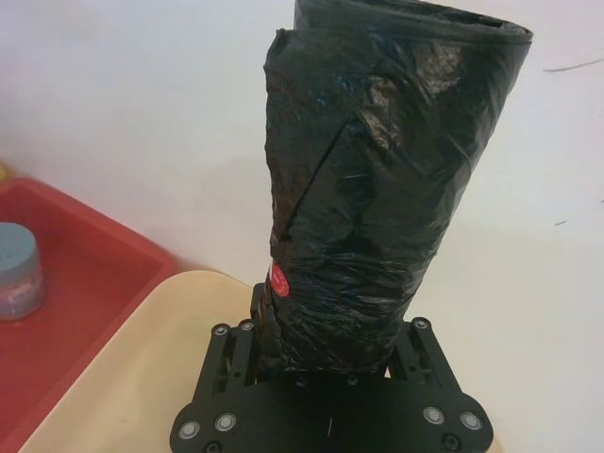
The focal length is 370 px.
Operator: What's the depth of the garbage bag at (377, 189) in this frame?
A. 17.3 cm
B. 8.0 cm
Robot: B
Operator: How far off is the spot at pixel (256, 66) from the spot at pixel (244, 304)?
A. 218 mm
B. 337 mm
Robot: A
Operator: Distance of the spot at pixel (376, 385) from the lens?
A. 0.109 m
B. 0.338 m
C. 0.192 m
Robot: A
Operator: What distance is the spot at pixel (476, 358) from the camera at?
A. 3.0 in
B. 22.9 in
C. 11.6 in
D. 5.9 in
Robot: C
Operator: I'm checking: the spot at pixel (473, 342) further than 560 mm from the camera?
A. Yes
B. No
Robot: B
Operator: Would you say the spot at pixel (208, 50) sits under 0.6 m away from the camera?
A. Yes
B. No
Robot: A
